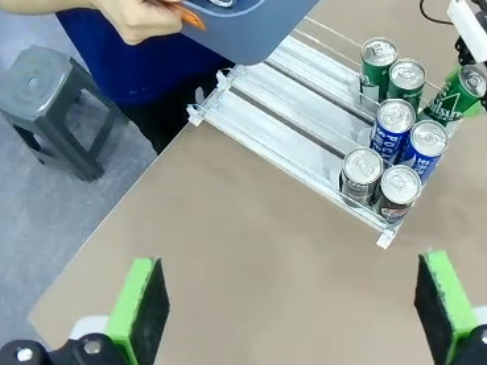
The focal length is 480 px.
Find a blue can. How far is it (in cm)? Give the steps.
Pixel: (429, 139)
Edges: (408, 141), (440, 157)
Span in the image = sqrt((440 - 408)**2 + (157 - 141)**2) = 36 px
Real span ~ 4.7 cm
Distance from the camera = focal length * real span / span in the image = 480 * 4.7 / 36 = 62.7 cm
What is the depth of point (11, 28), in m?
2.037
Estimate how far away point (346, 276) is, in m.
0.658
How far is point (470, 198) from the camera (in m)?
0.702
